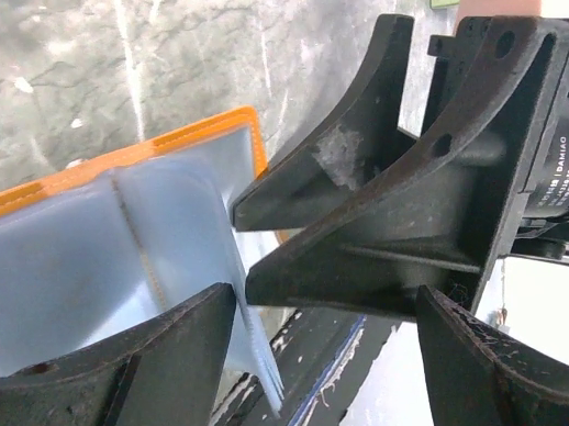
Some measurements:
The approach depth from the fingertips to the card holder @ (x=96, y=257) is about 1.3 centimeters.
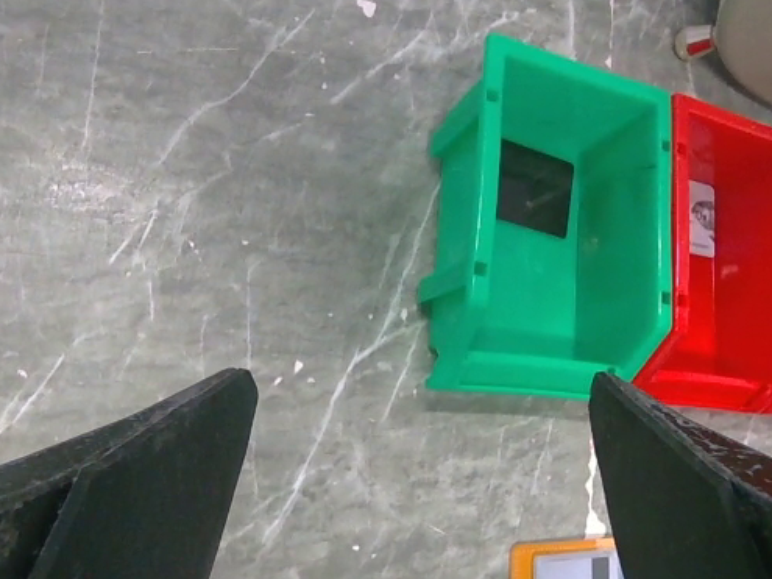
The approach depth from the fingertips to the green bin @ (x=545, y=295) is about 18.0 centimeters.
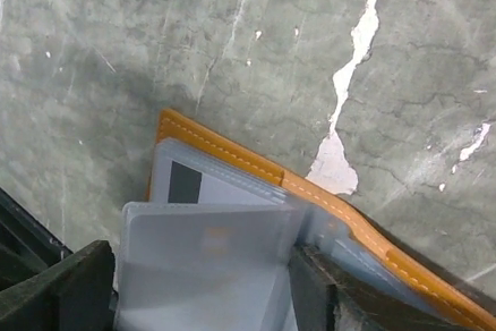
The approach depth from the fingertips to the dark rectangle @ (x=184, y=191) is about 2.5 centimeters.
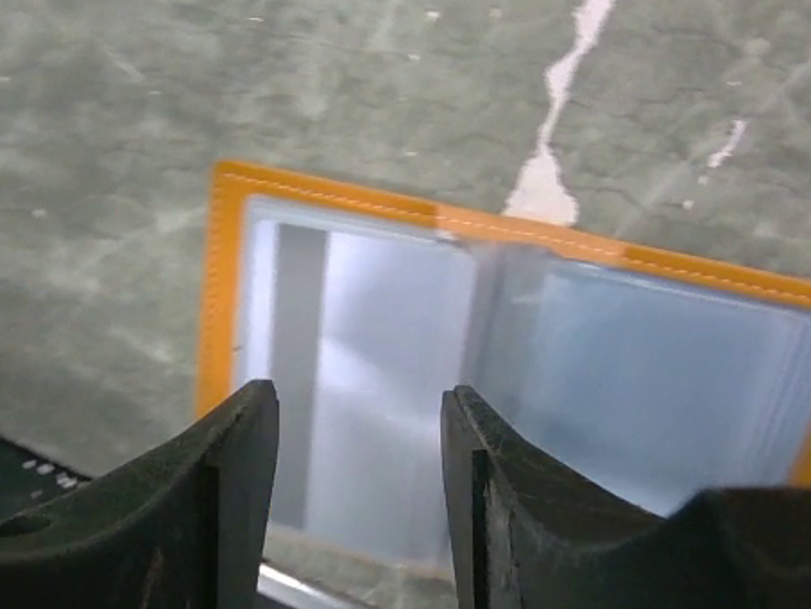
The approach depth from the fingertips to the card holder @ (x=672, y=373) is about 0.6 centimeters.
